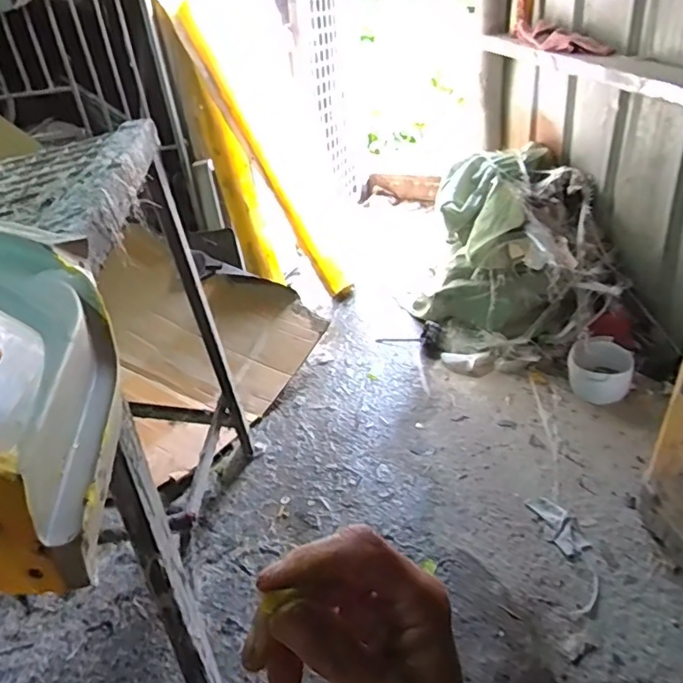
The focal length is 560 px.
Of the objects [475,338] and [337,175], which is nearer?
[475,338]

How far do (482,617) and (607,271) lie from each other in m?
1.040

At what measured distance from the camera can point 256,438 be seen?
1438 millimetres

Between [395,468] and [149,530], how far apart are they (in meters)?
0.798

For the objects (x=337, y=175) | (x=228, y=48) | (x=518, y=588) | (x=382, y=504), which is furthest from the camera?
(x=337, y=175)

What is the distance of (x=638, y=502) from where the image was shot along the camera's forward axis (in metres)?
1.143

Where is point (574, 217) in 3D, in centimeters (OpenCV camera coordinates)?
(68.8, -36.7, 165.7)

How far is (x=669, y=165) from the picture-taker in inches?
54.91

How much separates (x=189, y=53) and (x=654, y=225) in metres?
1.428

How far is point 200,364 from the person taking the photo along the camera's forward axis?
1.795 m

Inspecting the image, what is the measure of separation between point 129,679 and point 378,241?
175.1 centimetres

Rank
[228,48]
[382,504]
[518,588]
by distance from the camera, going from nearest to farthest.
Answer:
[518,588]
[382,504]
[228,48]

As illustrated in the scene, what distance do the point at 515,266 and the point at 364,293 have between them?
58.7 cm

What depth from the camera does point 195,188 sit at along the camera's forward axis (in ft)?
6.154

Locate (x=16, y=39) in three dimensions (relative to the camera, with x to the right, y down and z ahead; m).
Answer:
(-0.920, -0.855, 1.590)

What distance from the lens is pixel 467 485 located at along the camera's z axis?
4.090ft

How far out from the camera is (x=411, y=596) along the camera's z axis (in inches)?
9.23

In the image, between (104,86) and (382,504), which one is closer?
(382,504)

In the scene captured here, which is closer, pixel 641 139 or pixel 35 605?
pixel 35 605

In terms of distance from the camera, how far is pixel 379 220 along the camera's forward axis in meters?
2.475

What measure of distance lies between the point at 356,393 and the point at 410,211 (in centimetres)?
119.4

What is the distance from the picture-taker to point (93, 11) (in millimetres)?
1632

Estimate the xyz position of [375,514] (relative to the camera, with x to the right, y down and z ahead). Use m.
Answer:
(0.073, 0.372, 1.210)
